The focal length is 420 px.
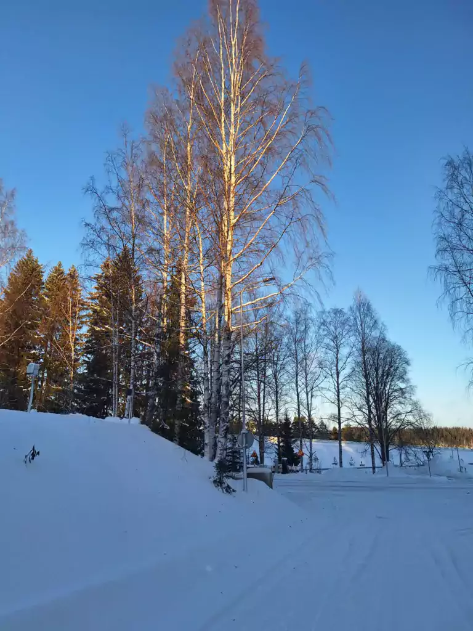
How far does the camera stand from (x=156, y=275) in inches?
558

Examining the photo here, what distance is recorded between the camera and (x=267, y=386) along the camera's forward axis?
115 ft

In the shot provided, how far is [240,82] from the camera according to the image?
12.3 meters

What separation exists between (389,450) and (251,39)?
112 ft

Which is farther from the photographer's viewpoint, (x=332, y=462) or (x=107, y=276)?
(x=332, y=462)

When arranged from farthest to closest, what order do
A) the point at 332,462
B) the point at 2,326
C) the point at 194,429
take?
the point at 332,462
the point at 2,326
the point at 194,429

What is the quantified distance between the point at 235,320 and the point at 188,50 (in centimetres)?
869

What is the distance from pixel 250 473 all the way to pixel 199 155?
10.4 meters

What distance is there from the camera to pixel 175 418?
57.5 ft

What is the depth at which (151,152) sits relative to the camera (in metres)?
14.2

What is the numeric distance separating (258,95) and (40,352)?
25.1 meters

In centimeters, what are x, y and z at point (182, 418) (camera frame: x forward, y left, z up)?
(1772, 230, -438)

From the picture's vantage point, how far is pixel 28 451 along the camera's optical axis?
17.8 feet

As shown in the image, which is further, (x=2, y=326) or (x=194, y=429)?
(x=2, y=326)

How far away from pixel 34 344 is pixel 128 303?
18.7m

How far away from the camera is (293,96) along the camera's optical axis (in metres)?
11.8

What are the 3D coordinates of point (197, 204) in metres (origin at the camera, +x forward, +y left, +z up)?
(12.52, 1.18, 3.34)

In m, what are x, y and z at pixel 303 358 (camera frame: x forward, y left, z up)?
(35.84, -5.82, -3.75)

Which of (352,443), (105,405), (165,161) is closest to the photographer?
(165,161)

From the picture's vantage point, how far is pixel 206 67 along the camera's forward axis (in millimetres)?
12414

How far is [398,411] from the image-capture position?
3475cm

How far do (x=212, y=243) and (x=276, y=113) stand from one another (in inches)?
164
